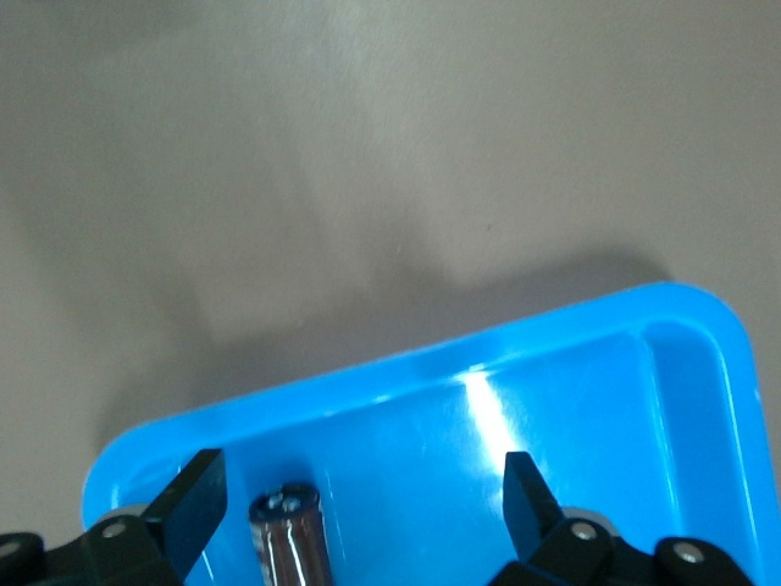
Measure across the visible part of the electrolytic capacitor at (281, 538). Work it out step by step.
Actual size ~ 2.7 cm
Opposite edges: (254, 543), (324, 532)
Size in the image = sqrt((324 - 254)**2 + (543 - 532)**2) = 71 px
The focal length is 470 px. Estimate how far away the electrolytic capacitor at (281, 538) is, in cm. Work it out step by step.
Depth = focal length * actual size / size in the image = 470 * 2.7 / 71 = 17.9 cm
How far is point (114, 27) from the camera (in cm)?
18.4
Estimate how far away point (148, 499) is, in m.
0.19
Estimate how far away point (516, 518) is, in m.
0.13
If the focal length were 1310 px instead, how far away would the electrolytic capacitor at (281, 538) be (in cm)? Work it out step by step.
Depth = focal length * actual size / size in the image = 1310 * 2.7 / 71 = 49.8 cm
